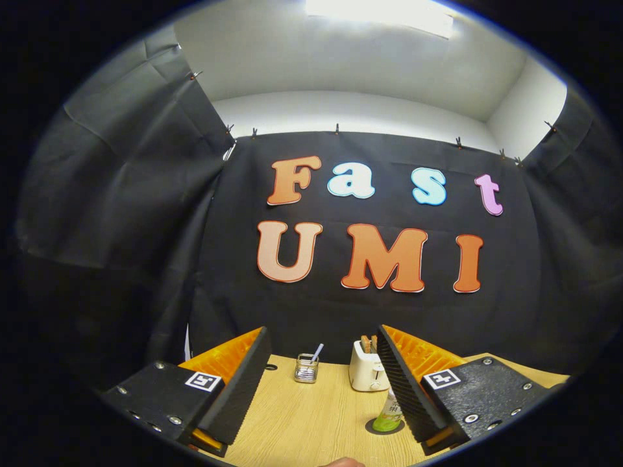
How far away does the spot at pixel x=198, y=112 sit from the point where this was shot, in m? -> 0.788m
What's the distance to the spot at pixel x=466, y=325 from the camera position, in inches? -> 25.7in
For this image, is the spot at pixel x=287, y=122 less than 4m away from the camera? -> Yes
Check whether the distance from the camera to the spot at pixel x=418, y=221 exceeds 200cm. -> No
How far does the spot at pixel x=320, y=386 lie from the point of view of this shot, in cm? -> 46.5cm
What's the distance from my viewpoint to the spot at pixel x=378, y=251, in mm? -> 815mm
